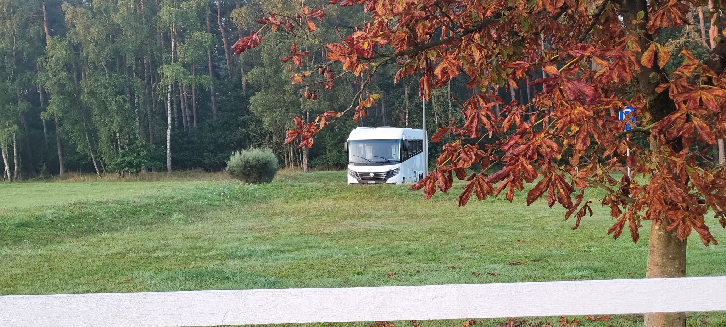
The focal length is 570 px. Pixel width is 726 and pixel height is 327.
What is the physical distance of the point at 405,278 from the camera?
6.59m

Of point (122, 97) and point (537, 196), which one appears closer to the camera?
point (537, 196)

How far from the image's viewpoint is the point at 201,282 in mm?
6398

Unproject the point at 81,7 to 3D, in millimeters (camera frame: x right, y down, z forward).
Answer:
(-16349, -9032, 32812)

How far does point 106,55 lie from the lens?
31469 millimetres

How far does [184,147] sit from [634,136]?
111 feet

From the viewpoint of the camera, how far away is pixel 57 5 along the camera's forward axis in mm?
38406

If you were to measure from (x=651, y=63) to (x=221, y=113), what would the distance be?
35.7 meters

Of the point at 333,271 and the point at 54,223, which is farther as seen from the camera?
the point at 54,223

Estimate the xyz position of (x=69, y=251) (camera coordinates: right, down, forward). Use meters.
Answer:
(-4.72, 1.42, 9.10)

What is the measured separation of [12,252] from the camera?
8992 millimetres

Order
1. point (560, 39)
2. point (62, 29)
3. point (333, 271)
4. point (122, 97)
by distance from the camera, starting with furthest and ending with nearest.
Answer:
1. point (62, 29)
2. point (122, 97)
3. point (333, 271)
4. point (560, 39)

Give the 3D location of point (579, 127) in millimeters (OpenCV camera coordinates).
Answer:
(895, -149, 2346)

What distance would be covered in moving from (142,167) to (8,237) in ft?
75.4

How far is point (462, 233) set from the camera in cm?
1053

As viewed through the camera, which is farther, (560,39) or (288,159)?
(288,159)

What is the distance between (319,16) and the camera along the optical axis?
122 inches

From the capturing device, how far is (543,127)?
2332 mm

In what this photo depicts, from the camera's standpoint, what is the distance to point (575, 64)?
223 cm

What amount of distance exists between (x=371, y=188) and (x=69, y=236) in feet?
32.8

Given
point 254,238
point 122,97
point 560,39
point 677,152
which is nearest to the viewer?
point 677,152

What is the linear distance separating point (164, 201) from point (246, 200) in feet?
9.15

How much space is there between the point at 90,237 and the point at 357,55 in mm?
9653
